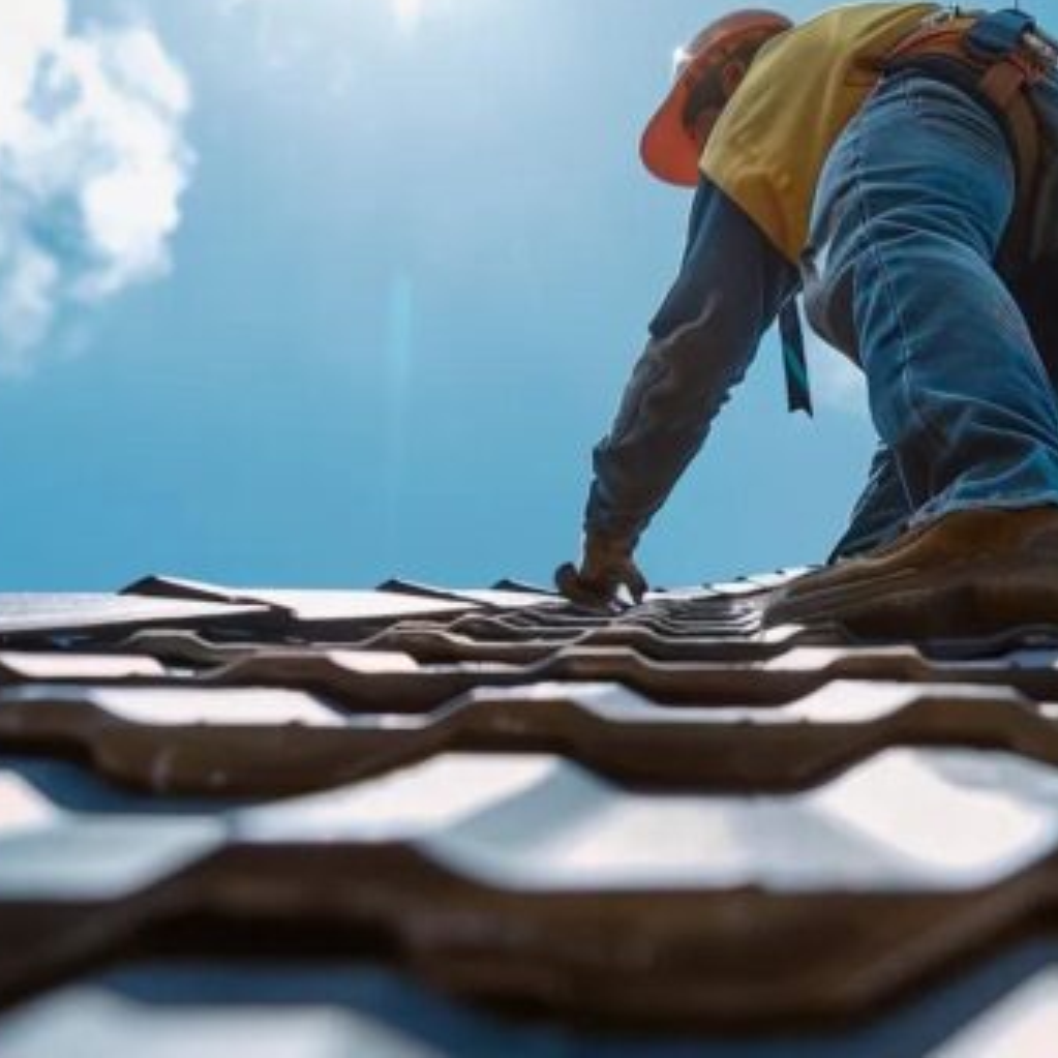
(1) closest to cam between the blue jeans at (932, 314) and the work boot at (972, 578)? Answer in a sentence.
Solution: In the depth comparison of the blue jeans at (932, 314) and the work boot at (972, 578), the closer one is the work boot.
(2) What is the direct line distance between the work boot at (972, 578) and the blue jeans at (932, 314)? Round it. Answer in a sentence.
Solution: The distance of the work boot at (972, 578) from the blue jeans at (932, 314) is about 0.31m.
